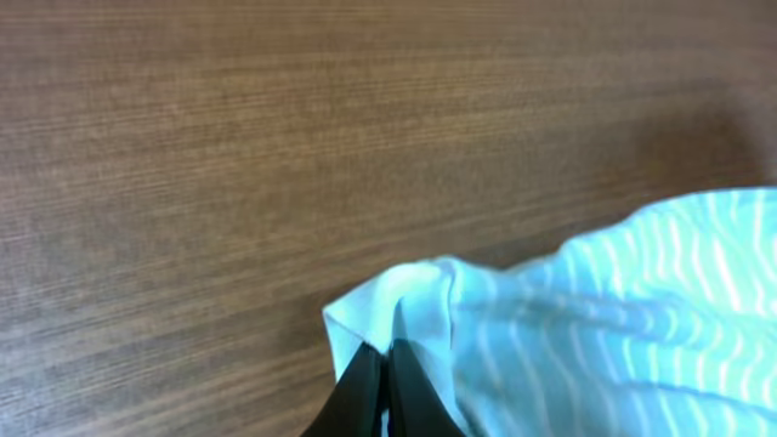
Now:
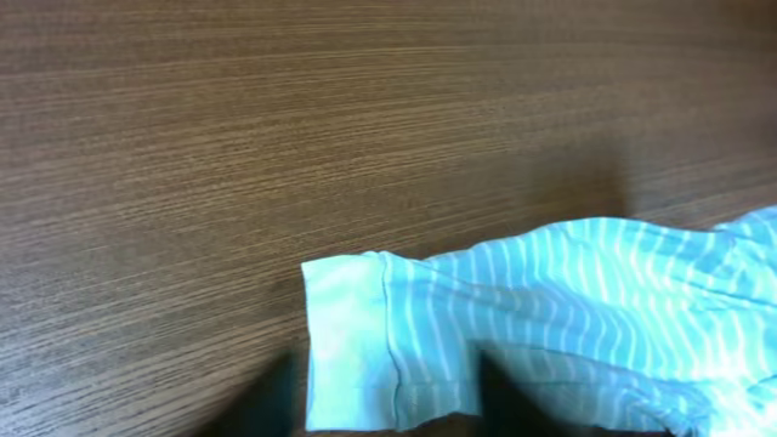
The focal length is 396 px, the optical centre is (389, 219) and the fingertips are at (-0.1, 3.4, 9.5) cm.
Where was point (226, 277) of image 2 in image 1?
[223, 287]
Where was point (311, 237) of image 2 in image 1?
[352, 228]
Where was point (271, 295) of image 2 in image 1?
[294, 316]
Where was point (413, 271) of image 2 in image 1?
[493, 286]
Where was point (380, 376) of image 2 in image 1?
out of view
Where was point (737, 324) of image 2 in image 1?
out of view
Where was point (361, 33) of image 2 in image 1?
out of view
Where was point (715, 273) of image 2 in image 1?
out of view
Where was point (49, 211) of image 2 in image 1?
out of view
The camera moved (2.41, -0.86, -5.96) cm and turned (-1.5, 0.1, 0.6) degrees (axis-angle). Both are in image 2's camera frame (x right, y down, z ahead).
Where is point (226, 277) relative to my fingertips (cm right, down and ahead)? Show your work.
In image 1: (223, 287)
Lens distortion: small
Without the rotation = (223, 287) rotated by (1.5, -0.1, -0.6) degrees = (224, 278)
Shift in x = 224 - 226 = -2 px, too small to triangulate
Estimated depth ~ 16.5 cm
Right of the camera = (x - centre x) * depth / focal length = (226 - 389) * 16.5 / 396 = -6.8 cm
Down from the camera = (y - centre y) * depth / focal length = (277 - 219) * 16.5 / 396 = 2.4 cm
From the fingertips = (right, down, depth) - fingertips = (-6.8, 2.4, 16.5) - (-0.1, 3.4, 9.5) = (-6.7, -1.0, 7.0) cm
Is that point where the fingertips would close? no
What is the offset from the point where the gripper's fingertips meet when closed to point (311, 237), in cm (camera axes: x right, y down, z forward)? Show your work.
In image 1: (352, 228)
Lens distortion: small
Without the rotation = (352, 228) rotated by (1.5, -0.1, -0.6) degrees = (351, 218)
Shift in x = 351 - 311 = 40 px
Pixels from centre = 351 - 389 = -38 px
Depth = (focal length * move right - pixels from centre * move ahead) / shift = (396 * 2.41 - (-38) * (-5.96)) / 40 = (954.36 - 226.48) / 40 = 727.88 / 40 = 18.2 cm
Right of the camera = (x - centre x) * depth / focal length = (311 - 389) * 18.2 / 396 = -3.6 cm
Down from the camera = (y - centre y) * depth / focal length = (237 - 219) * 18.2 / 396 = 0.8 cm
From the fingertips = (right, down, depth) - fingertips = (-3.6, 0.8, 18.2) - (-0.1, 3.4, 9.5) = (-3.5, -2.6, 8.7) cm
Is that point where the fingertips would close? no
